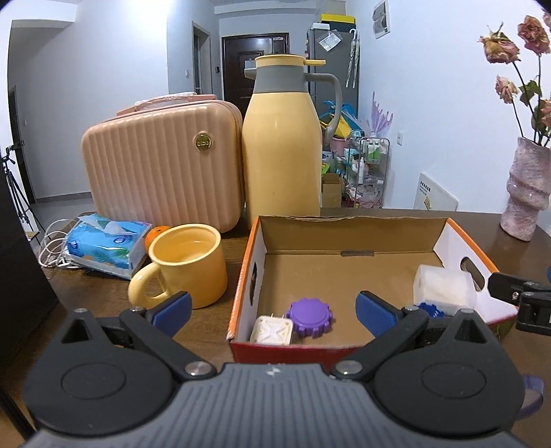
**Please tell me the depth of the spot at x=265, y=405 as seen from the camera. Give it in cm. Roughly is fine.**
5 cm or so.

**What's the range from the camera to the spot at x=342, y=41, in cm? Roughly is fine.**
It's roughly 222 cm from the lens.

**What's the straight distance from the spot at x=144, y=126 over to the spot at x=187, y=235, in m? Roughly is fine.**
I get 0.20 m.

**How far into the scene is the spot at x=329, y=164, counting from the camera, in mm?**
2644 mm, roughly.

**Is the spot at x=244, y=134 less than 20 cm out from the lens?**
no

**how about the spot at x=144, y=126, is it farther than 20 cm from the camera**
yes

